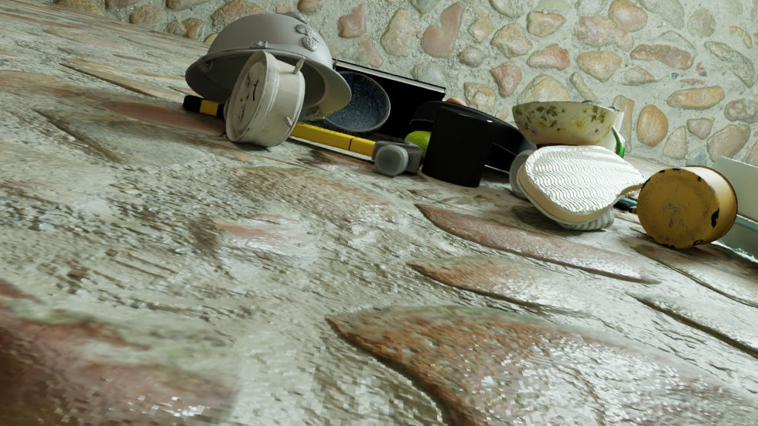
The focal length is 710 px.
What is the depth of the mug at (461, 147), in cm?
93.7
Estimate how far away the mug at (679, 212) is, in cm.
87.1
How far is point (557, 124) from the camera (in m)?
0.942
